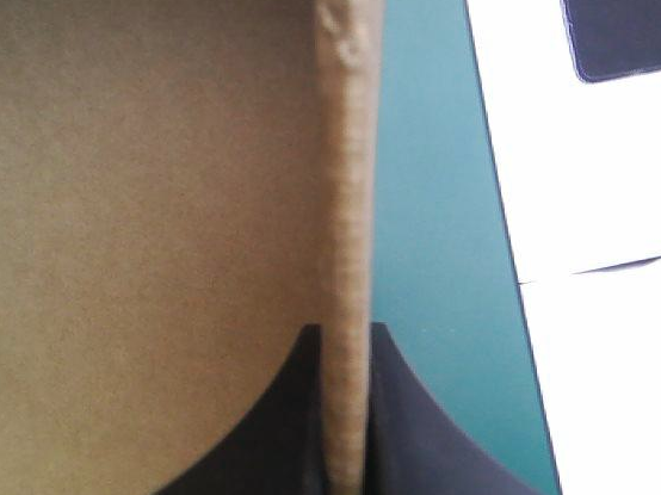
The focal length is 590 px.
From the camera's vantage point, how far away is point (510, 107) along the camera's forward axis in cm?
45.9

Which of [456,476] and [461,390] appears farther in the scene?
[461,390]

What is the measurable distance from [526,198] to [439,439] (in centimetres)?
40.6

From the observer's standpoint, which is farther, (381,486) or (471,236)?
(471,236)

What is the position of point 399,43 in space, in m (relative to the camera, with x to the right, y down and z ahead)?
(0.032, -0.096, 0.271)

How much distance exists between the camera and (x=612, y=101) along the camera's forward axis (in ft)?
1.508

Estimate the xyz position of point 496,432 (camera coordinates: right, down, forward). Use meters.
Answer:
(0.076, 0.084, 0.275)

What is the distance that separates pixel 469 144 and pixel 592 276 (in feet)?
0.787

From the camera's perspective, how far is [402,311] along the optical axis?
0.271 meters

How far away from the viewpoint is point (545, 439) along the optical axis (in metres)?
0.277

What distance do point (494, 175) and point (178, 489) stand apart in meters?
0.234

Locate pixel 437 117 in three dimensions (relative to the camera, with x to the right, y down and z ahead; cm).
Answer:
(5.0, -6.1, 27.2)

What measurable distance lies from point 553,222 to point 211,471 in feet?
1.409

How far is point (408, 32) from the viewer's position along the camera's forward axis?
0.891 feet

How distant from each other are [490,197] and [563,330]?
0.742ft

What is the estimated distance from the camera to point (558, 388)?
45.7 centimetres

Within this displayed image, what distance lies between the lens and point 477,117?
0.273 metres

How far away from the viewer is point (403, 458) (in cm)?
7.5

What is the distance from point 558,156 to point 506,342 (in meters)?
0.236

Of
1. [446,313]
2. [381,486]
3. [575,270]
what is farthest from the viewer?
[575,270]

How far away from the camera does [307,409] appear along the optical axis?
0.087 m

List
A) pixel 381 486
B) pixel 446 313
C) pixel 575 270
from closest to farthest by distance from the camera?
1. pixel 381 486
2. pixel 446 313
3. pixel 575 270
